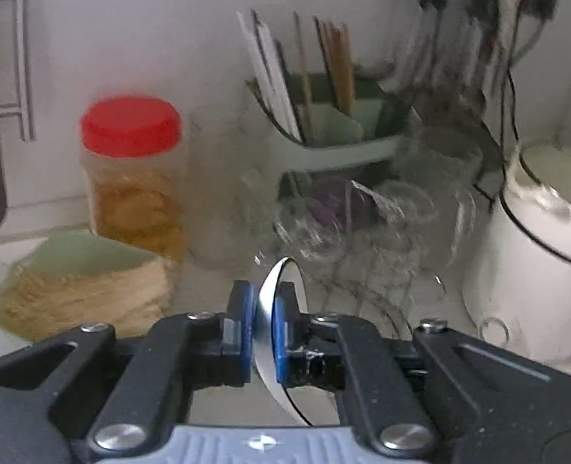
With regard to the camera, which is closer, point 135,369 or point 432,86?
point 135,369

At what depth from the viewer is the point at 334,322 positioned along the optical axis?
0.111 m

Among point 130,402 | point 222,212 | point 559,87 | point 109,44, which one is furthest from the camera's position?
point 559,87

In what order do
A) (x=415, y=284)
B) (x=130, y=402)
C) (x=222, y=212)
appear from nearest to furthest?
1. (x=130, y=402)
2. (x=222, y=212)
3. (x=415, y=284)

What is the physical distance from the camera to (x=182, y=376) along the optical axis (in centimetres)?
8.4

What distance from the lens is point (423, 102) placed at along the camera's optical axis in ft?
1.893

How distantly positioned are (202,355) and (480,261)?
0.439 m

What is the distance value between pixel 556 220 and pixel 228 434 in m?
0.400

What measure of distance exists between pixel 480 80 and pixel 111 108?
449 mm

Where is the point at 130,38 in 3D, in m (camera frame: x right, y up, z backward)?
(-0.148, 0.183, -0.418)

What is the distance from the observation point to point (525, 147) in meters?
0.452

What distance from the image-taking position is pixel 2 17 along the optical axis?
322 millimetres

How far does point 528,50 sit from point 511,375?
0.855m

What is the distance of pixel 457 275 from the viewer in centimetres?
56.2

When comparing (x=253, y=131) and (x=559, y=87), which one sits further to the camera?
(x=559, y=87)

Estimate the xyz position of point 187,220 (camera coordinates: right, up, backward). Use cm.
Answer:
(-9.9, 1.1, -48.5)

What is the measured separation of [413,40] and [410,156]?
0.153m

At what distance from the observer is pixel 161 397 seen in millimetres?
72

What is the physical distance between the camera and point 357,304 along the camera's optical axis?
49.1 cm

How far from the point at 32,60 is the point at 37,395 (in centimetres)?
40.4

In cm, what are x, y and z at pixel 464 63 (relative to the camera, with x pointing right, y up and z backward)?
(22.7, 20.6, -55.0)

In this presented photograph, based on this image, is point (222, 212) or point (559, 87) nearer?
point (222, 212)

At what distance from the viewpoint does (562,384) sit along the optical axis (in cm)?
7.1
